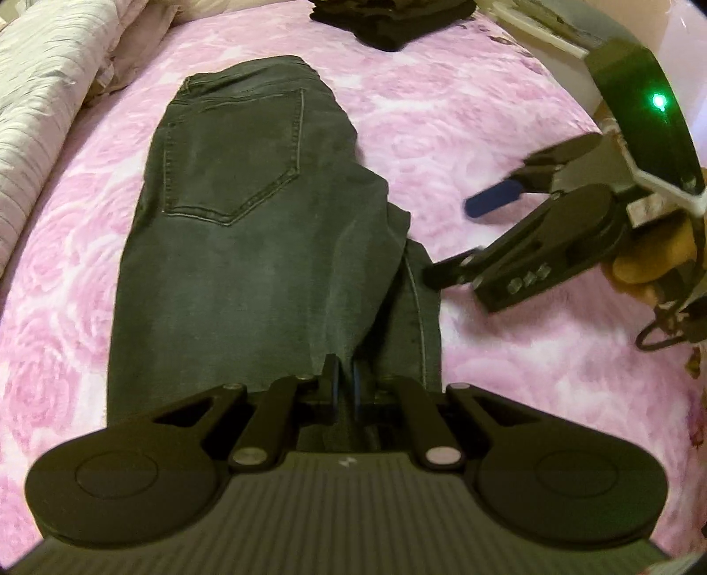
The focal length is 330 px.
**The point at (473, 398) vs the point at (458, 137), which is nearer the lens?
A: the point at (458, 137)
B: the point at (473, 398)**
B

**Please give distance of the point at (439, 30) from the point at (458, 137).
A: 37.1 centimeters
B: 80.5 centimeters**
A

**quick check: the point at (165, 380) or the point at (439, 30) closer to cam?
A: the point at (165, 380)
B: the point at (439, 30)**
A

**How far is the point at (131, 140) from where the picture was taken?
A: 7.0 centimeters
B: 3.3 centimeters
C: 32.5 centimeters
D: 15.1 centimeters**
C

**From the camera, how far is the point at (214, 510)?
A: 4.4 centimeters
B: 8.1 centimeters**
A

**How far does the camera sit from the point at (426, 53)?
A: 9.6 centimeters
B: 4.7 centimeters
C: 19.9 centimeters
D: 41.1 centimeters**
D

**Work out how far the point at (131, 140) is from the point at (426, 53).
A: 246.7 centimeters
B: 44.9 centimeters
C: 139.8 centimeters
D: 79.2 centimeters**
B

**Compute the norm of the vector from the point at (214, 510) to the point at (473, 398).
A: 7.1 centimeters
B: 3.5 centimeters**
A

